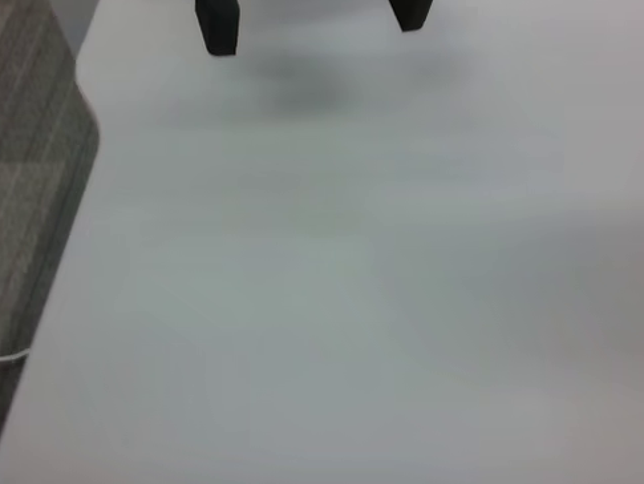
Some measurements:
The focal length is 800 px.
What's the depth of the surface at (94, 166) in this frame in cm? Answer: 32.8
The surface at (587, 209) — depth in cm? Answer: 28.7
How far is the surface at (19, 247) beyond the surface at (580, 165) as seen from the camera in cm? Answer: 101.7
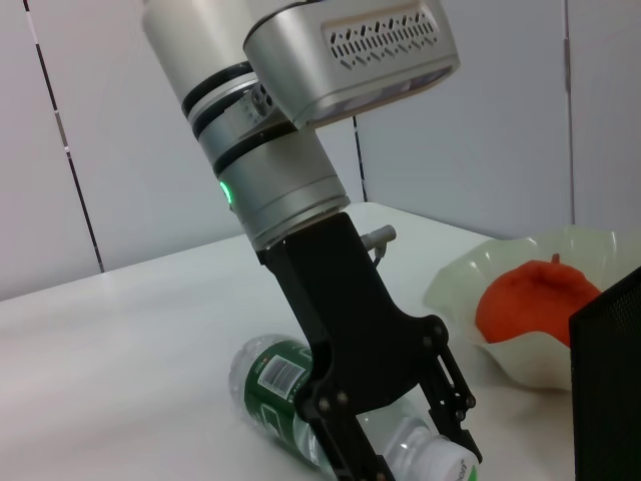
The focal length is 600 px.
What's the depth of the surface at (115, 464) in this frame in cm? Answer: 40.4
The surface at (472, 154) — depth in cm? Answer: 70.6
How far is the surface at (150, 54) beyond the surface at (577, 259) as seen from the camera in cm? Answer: 29.1
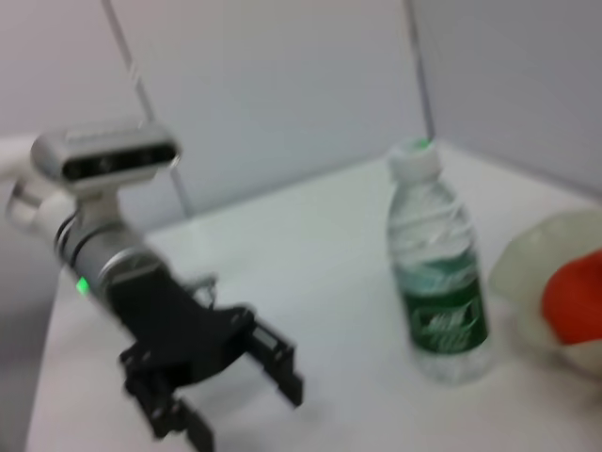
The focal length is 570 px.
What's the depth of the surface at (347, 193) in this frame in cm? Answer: 79.8
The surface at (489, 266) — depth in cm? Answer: 54.5
